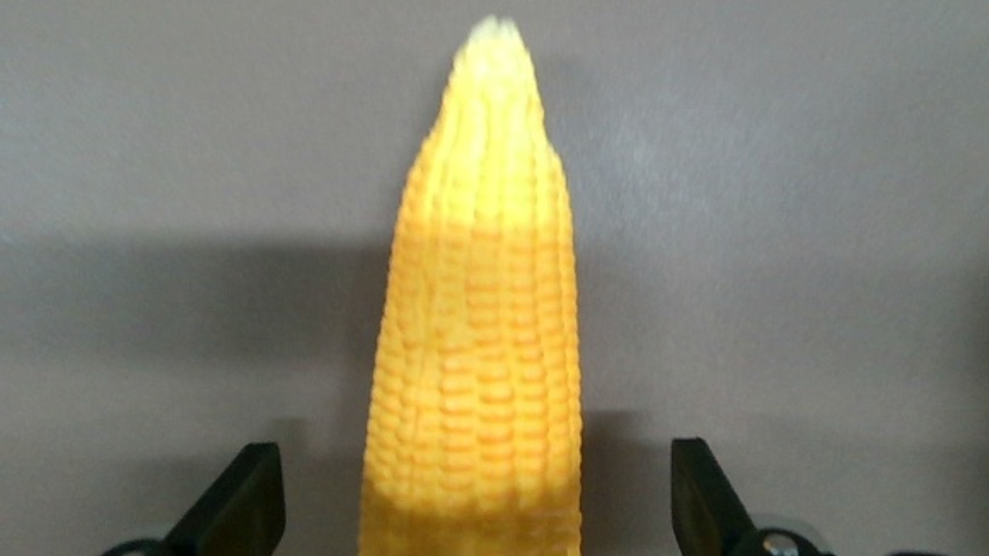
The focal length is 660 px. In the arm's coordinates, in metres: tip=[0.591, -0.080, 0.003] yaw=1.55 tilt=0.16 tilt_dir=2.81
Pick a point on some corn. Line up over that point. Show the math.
Corn: pixel (471, 463)
Going straight down, the gripper lands at: (479, 451)
Offset right in the image ≈ -0.001 m
Offset up in the image ≈ 0.007 m
Image right, in the arm's axes = (cos(yaw), sin(yaw)) = (cos(1.55), sin(1.55)) = (0.021, 1.000)
Image up, in the arm's axes = (-sin(yaw), cos(yaw)) = (-1.000, 0.021)
Move = offset right × image right + offset up × image up = -0.001 × (0.021, 1.000) + 0.007 × (-1.000, 0.021) = (-0.007, -0.001) m
Goal = tip + move = (0.591, -0.080) + (-0.007, -0.001) = (0.584, -0.081) m
Length of the move = √((-0.007)² + (-0.001)²) = 0.007 m
Lined up already (within 0.02 m)? 0.007 < 0.02, so yes
